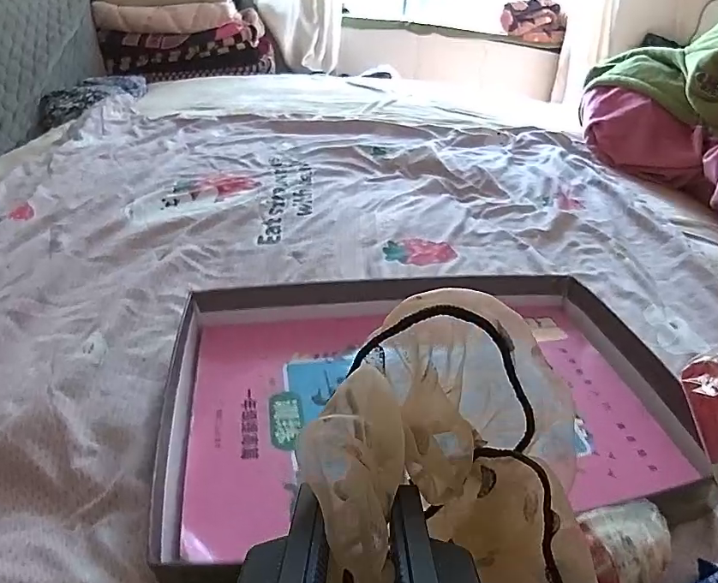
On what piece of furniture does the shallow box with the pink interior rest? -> On a bed
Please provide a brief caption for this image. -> Gripper holding sheer fabric above an open box
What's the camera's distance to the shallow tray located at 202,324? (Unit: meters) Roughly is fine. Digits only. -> 0.37
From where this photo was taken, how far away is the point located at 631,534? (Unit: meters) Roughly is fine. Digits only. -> 0.17
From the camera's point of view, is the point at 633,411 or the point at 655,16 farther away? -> point at 655,16
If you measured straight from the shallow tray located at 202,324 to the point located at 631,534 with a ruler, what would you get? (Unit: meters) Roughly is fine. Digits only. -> 0.31
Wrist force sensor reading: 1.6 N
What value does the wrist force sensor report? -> The wrist force sensor reports 1.6 N.
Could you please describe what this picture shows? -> A black gripper holds a sheer tan material with a dark cord-like line over a shallow box with a pink interior, which lies on a bed with a strawberry-patterned sheet, with folded bedding and a bright window in the background.
